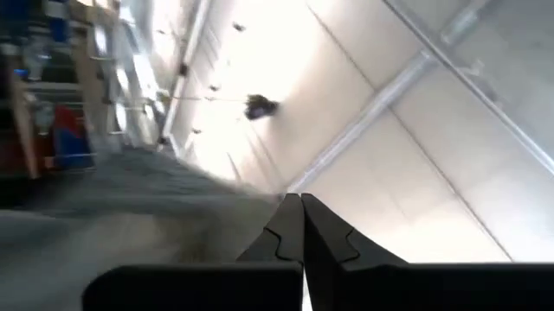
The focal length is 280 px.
1. How far is the surface at <49, 155> from me, looking through this camera? Reply in plain English.
420.4 cm from the camera.
2. How far would I have to move to get from the surface at <273, 225> to the surface at <363, 270> in a straight line? Reply in plain English.
I get 3.1 cm.
3. The surface at <273, 225> and the surface at <363, 270>: which one is nearer to the camera? Reply in plain English.
That would be the surface at <363, 270>.
